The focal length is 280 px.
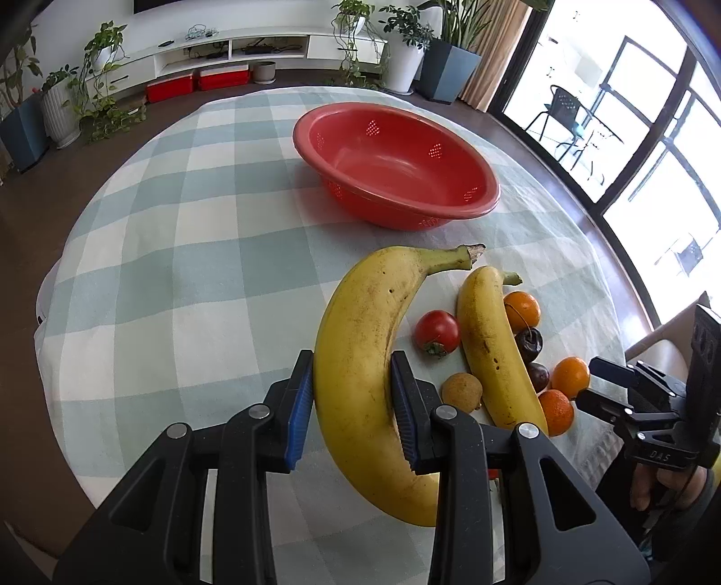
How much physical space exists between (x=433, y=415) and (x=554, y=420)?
150 millimetres

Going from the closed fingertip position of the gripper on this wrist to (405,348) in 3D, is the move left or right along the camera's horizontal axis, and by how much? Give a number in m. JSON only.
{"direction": "right", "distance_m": 0.037}

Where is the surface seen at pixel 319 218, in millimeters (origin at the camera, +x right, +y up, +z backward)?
(-28, 59, -231)

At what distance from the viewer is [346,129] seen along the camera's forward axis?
268 mm

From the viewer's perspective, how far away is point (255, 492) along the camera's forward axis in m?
0.05

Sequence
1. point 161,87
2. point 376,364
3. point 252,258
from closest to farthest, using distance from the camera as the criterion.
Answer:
point 376,364 < point 252,258 < point 161,87

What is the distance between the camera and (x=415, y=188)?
0.931ft

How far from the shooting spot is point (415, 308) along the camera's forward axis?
0.20 metres

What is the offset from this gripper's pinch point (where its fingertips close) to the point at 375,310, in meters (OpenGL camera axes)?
(0.010, 0.026, 0.021)

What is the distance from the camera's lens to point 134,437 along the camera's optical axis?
0.373 ft

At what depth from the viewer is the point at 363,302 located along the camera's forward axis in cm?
11.0

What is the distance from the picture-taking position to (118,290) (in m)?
0.16

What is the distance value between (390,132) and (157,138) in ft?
1.01

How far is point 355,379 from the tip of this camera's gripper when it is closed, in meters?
0.03

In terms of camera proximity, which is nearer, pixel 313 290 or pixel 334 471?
pixel 334 471

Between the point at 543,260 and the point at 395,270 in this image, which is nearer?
the point at 395,270

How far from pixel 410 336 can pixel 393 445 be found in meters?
0.10

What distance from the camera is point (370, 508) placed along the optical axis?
4.93 inches

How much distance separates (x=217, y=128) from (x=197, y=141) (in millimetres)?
38

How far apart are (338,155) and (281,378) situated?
0.753 ft

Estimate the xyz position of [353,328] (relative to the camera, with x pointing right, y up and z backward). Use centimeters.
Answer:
(0.1, -1.5, -10.6)

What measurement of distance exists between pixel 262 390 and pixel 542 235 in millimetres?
362

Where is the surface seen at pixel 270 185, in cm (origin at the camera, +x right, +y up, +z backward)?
(-7.7, 9.8, -24.5)

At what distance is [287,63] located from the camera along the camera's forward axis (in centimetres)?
155.1

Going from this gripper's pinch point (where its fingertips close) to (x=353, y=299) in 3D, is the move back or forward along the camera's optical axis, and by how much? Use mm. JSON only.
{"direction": "back", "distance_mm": 19}

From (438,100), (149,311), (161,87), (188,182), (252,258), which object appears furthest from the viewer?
(438,100)

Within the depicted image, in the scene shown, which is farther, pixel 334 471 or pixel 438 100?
pixel 438 100
